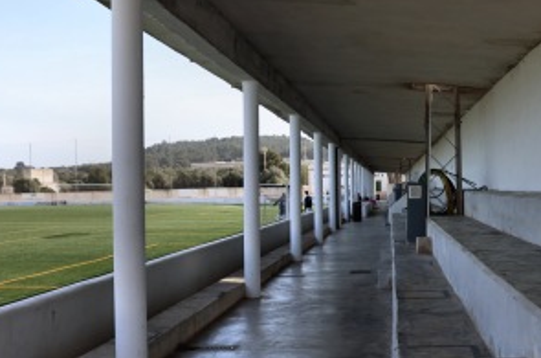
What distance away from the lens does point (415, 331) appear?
19.7 feet

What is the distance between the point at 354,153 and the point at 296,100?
71.0ft

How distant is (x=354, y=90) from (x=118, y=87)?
359 inches

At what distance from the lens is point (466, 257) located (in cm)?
692

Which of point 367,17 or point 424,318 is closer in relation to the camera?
point 424,318

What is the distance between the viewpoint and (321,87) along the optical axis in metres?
14.8

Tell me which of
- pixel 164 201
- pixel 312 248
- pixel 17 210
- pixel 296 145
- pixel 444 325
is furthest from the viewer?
pixel 164 201

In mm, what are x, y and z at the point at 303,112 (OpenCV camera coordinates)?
(893, -1716, 17014)

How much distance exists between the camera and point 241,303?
12.1 m

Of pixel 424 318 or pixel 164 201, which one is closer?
pixel 424 318

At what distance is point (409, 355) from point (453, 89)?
32.8 feet

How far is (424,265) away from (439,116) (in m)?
9.99

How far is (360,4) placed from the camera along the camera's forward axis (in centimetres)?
795

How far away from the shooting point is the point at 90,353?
745cm

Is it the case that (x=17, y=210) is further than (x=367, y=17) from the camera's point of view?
Yes

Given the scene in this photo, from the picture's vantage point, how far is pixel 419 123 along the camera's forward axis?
845 inches

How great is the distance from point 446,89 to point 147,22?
7.73m

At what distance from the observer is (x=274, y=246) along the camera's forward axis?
1951 centimetres

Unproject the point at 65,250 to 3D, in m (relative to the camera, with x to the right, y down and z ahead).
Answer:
(-7.06, 2.53, 24.18)

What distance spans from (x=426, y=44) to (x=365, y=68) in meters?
2.40

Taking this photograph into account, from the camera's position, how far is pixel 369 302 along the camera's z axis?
1171 cm

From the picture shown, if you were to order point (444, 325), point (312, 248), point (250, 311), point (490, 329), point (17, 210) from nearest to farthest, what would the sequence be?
point (490, 329) → point (444, 325) → point (250, 311) → point (312, 248) → point (17, 210)

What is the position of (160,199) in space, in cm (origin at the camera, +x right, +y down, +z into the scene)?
(-1198, 231, 7556)
